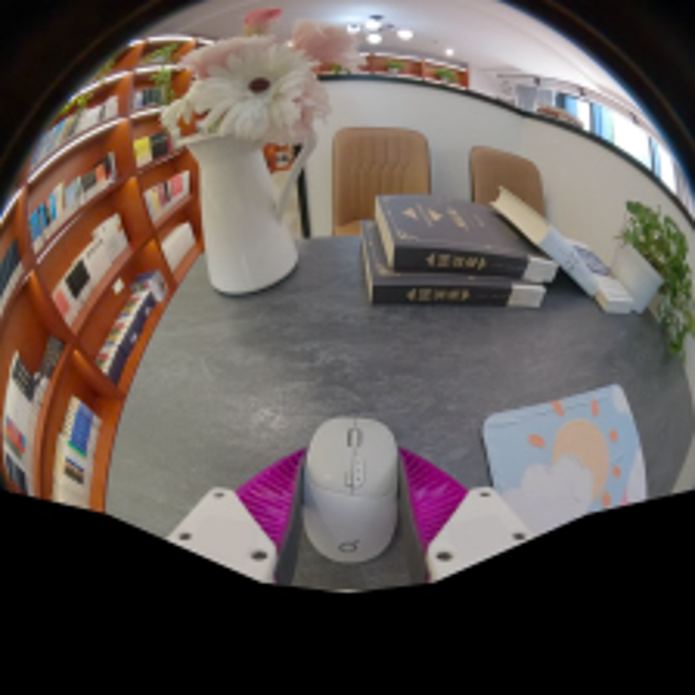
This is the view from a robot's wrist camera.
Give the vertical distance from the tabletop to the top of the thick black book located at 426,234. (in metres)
0.071 meters

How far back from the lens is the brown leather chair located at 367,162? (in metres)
0.916 meters

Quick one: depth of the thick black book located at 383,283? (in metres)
0.279 meters

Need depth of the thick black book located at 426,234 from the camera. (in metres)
0.279 meters

